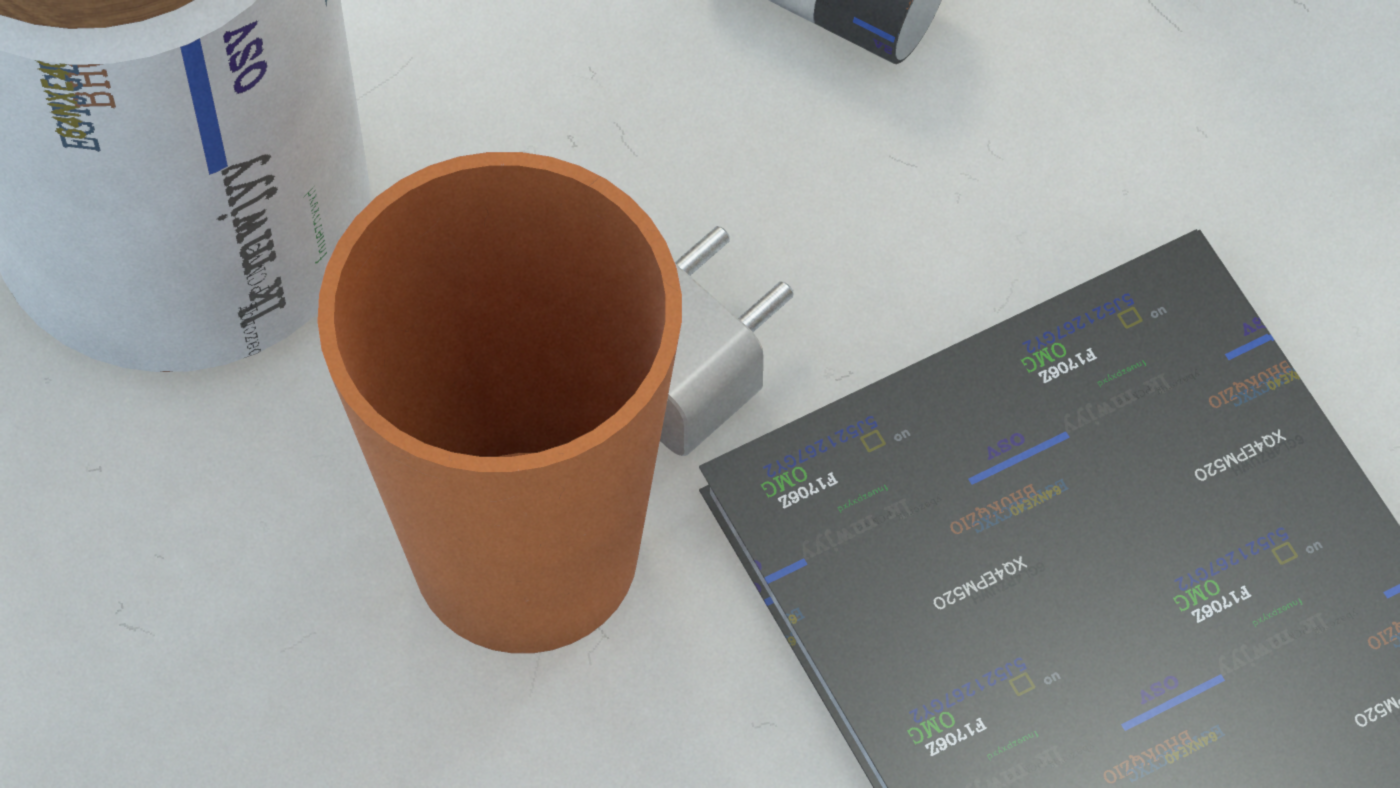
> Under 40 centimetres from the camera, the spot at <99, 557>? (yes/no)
No.
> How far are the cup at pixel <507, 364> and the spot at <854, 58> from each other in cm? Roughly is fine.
13 centimetres.
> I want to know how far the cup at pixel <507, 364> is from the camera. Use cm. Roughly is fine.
80 centimetres.
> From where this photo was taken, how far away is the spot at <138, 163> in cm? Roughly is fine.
76 centimetres.
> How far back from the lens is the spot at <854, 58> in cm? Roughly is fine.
88 centimetres.
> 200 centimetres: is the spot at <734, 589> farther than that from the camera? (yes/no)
No.
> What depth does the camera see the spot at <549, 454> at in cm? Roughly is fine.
71 centimetres.
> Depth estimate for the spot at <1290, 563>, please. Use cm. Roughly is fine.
81 centimetres.
